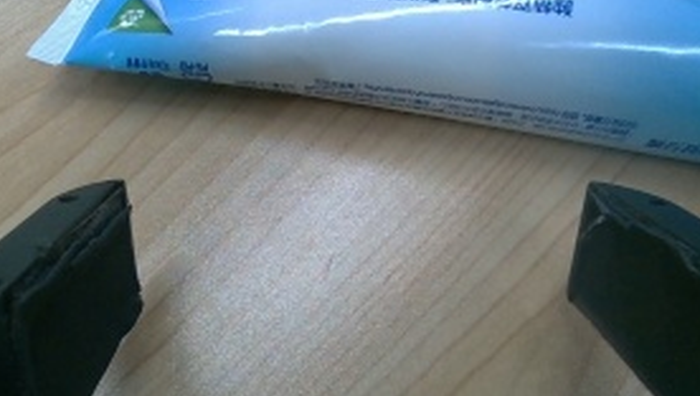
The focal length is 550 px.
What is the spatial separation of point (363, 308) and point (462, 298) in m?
0.02

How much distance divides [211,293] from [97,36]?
63mm

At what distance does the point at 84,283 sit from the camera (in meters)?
0.07

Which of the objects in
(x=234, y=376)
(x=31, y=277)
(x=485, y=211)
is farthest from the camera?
(x=485, y=211)

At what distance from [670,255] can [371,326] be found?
0.06m

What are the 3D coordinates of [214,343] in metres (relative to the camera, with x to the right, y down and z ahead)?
(-0.026, 0.028, 0.104)

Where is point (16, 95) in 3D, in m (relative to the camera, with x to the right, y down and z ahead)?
(-0.079, -0.024, 0.126)

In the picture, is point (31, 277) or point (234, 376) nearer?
point (31, 277)

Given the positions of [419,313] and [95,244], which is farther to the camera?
[419,313]

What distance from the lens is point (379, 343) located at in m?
0.11

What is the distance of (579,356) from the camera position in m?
0.11

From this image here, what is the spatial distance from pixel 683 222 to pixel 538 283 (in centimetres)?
4.5

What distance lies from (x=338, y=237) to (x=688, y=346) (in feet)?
0.22

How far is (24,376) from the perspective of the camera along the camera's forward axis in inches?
2.30

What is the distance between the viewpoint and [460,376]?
10.5 cm

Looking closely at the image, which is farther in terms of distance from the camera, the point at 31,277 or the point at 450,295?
the point at 450,295

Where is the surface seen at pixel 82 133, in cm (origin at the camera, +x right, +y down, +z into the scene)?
(-6.1, -1.5, 12.3)

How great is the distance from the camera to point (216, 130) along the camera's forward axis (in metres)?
0.13

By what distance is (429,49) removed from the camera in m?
0.11

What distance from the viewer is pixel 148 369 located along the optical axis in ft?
0.33

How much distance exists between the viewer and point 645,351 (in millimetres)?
73

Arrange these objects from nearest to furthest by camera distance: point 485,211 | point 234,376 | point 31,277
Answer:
1. point 31,277
2. point 234,376
3. point 485,211

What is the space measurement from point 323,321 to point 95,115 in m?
0.07
